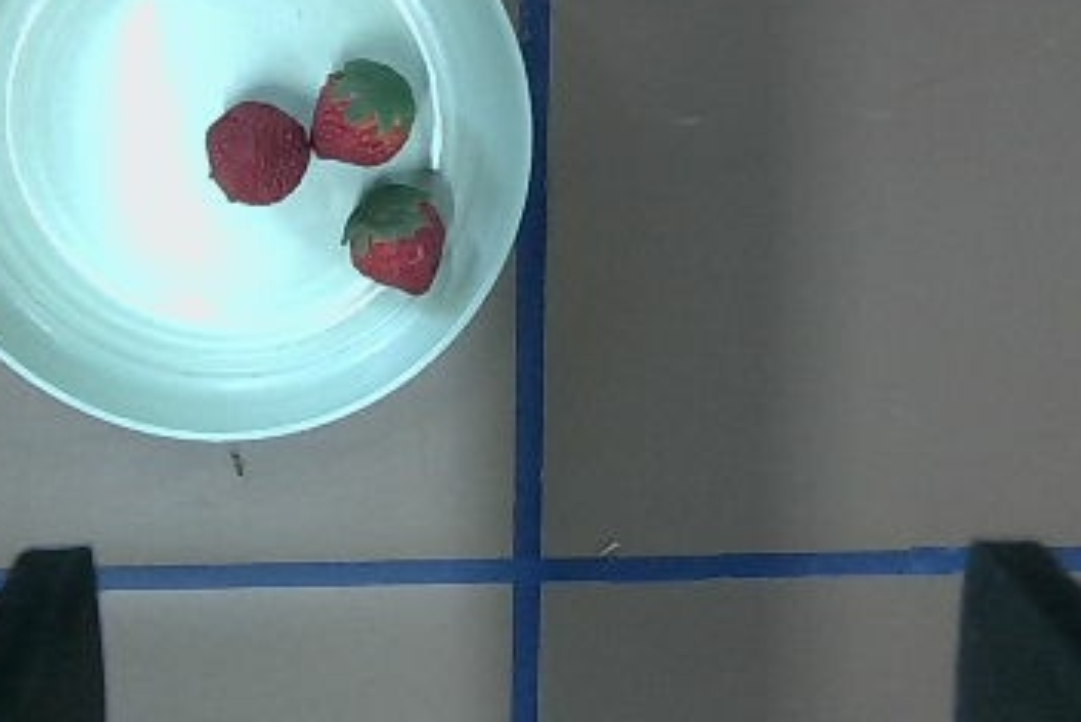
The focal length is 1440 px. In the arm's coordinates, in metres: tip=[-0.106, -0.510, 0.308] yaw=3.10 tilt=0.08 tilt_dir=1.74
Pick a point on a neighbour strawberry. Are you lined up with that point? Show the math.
Neighbour strawberry: at (259, 152)
Spot straight below the gripper: (465, 74)
Gap right in the image ≈ -0.062 m
Gap up in the image ≈ -0.019 m
Image right, in the arm's axes = (cos(yaw), sin(yaw)) = (cos(3.10), sin(3.10)) = (-0.999, 0.042)
Image up, in the arm's axes = (-sin(yaw), cos(yaw)) = (-0.042, -0.999)
Move = gap right × image right + gap up × image up = -0.062 × (-0.999, 0.042) + (-0.019) × (-0.042, -0.999) = (0.063, 0.016) m
Goal = tip + move = (-0.106, -0.510) + (0.063, 0.016) = (-0.043, -0.494) m
Distance to move = √(0.063² + 0.016²) = 0.065 m
Lined up (within 0.02 m)? 0.065 ≥ 0.02, so no
